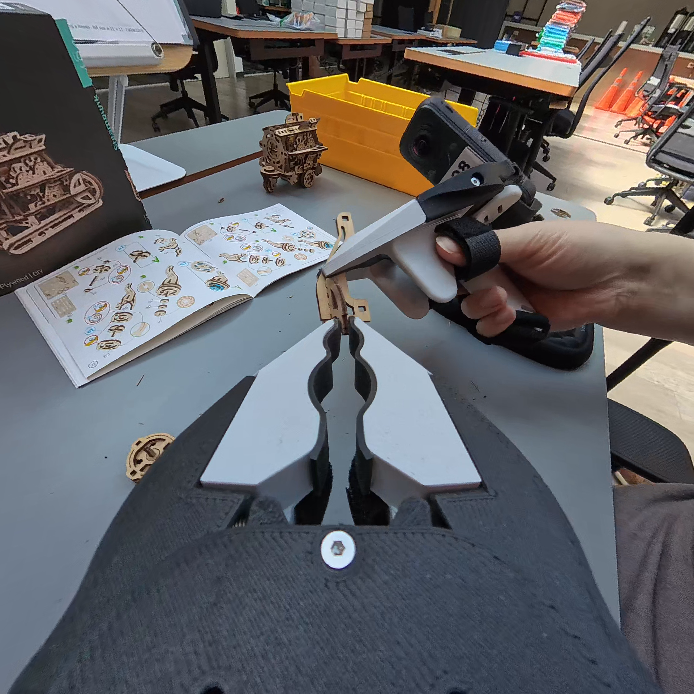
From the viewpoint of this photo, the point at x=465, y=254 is 0.16 m away.
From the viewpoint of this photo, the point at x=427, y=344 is 0.28 m away.
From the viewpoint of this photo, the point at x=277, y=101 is 3.33 m away.
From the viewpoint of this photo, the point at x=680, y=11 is 4.11 m away.
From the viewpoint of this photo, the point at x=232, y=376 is 0.23 m away.
